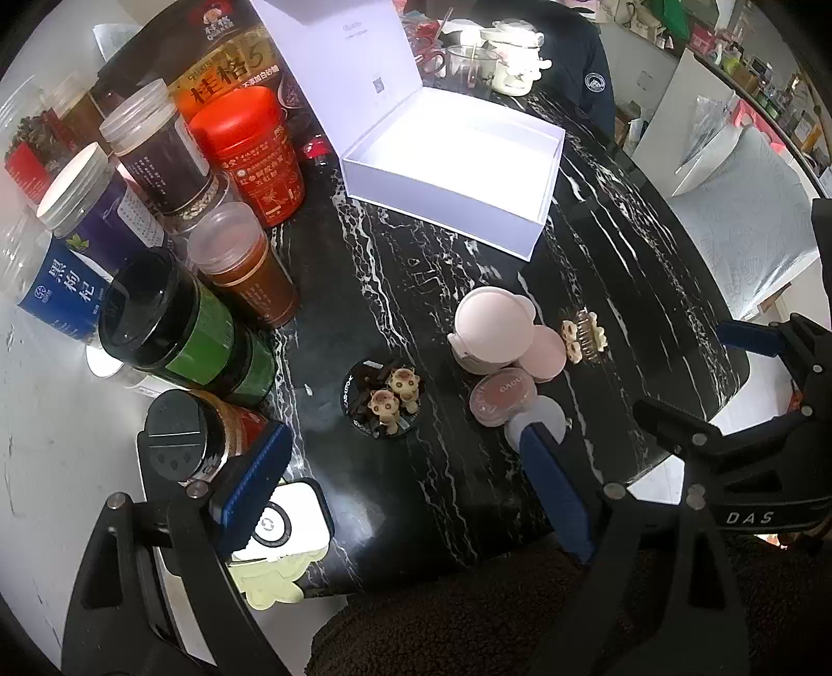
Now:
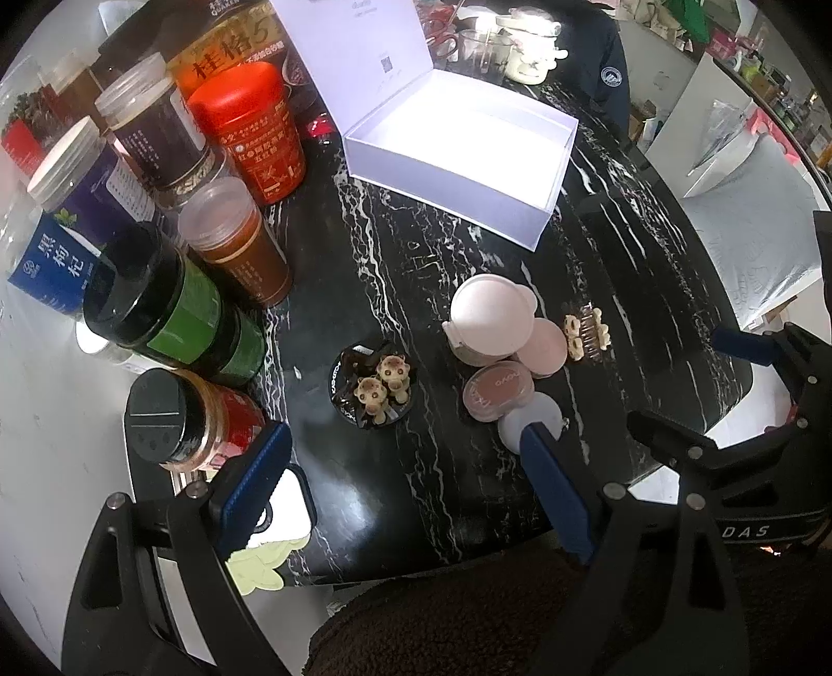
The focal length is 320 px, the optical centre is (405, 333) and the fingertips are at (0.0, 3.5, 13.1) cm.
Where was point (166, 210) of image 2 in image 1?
[173, 235]
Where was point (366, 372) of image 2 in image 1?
[377, 385]
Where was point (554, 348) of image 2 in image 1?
[554, 352]
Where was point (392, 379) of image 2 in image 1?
[404, 390]
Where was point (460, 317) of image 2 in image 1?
[465, 329]
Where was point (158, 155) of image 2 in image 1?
[164, 181]
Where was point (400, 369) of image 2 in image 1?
[411, 381]
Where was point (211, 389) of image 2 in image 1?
[228, 408]
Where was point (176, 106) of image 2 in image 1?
[180, 133]
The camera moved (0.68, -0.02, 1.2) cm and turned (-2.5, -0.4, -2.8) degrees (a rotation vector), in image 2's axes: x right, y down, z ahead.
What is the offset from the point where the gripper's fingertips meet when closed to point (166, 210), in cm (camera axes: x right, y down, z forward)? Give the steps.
Match in image 1: (173, 235)
Lens distortion: too large to triangulate
Depth by eye ≈ 19.0 cm
Right of the camera ≈ -19.3 cm
Down from the camera ≈ -9.9 cm
From the fingertips = (right, down, depth) - fingertips = (-19.3, -9.9, 19.0) - (0.0, 3.5, 13.1) = (-19.3, -13.4, 5.9) cm
Would closing now pinch that exact spot? no
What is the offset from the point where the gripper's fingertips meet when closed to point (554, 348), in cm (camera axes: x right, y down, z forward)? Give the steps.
Match in image 1: (554, 352)
Lens distortion: small
Corrected for the turn = (554, 352) rotated by (2.5, 0.4, 2.8) degrees = (556, 345)
Disparity in y = 345 - 348 = -3 px, too small to triangulate
Depth by eye ≈ 25.2 cm
Right of the camera ≈ 12.7 cm
Down from the camera ≈ 1.3 cm
From the fingertips = (right, down, depth) - fingertips = (12.7, 1.3, 25.2) - (0.0, 3.5, 13.1) = (12.7, -2.2, 12.1) cm
Would closing now pinch that exact spot? no
